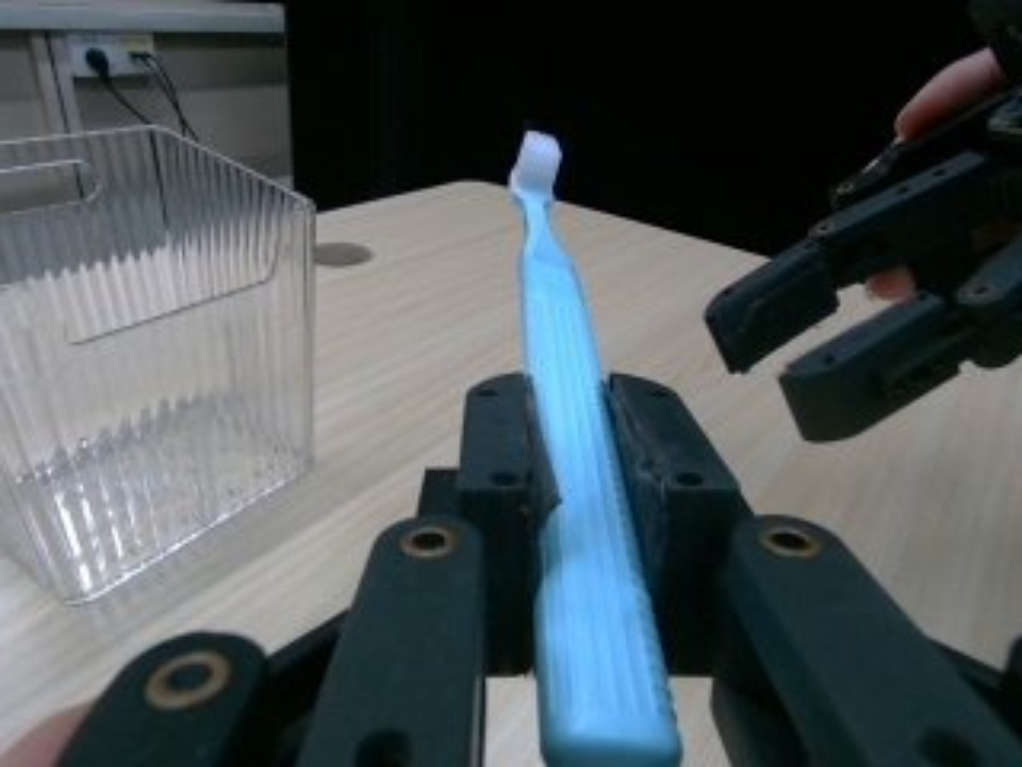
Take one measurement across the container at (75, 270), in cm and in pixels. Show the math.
Actual size ~ 15.2 cm
Edges: (63, 138), (110, 586)
Apparent size = sqrt((110 - 63)**2 + (586 - 138)**2) = 450 px
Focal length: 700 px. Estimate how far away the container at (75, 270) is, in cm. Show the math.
Distance from the camera = focal length * actual size / apparent size = 700 * 15.2 / 450 = 23.6 cm
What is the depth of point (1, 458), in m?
0.178
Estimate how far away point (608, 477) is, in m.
0.091
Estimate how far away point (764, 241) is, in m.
1.069
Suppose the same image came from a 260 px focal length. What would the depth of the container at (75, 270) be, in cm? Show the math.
Distance from the camera = focal length * actual size / apparent size = 260 * 15.2 / 450 = 8.8 cm
